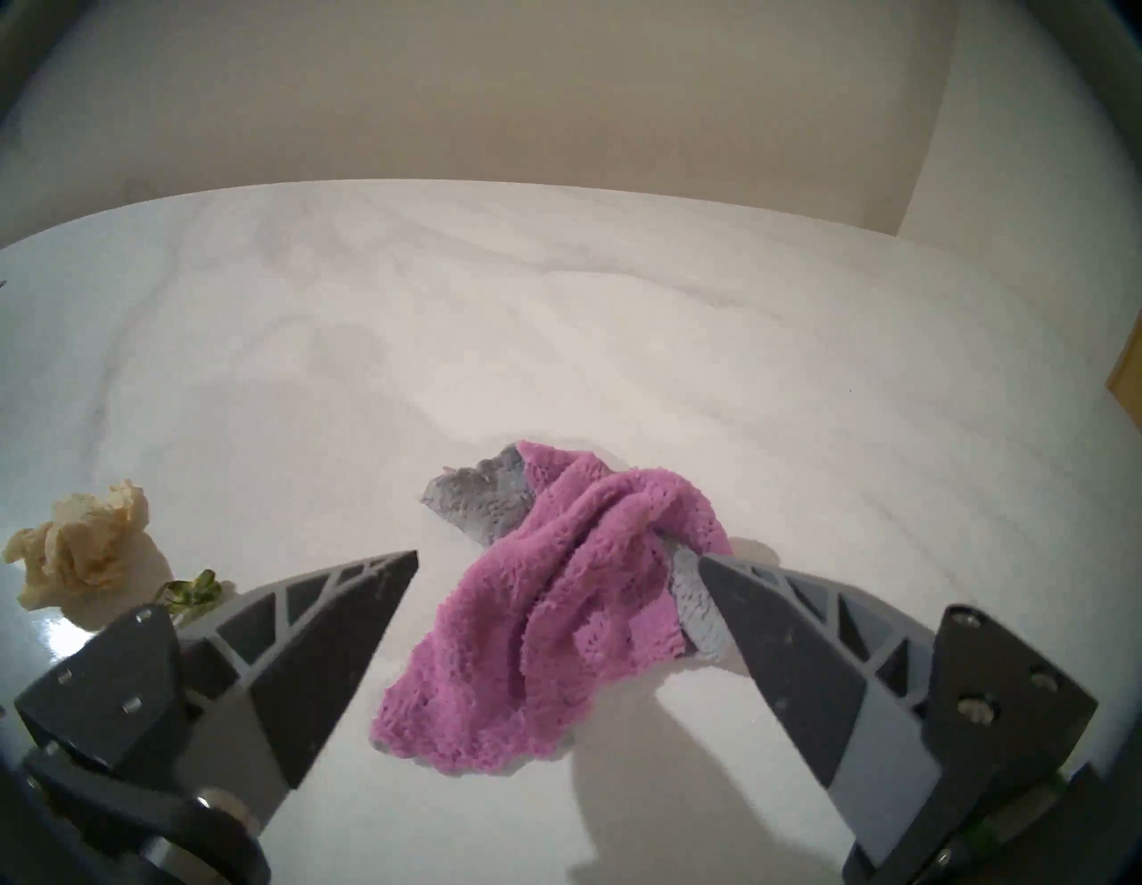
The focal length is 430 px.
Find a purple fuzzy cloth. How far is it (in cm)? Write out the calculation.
Location: (564, 609)
Edge pixels: (483, 770), (643, 469)
Size in the image = √((643 − 483)² + (770 − 469)²) = 341 px
Real size ≈ 10.9 cm
Distance = focal length × real size ÷ size in the image = 430 × 10.9 ÷ 341 = 13.7 cm
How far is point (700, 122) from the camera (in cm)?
69.8
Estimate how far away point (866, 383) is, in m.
0.288
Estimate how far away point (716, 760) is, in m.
0.122
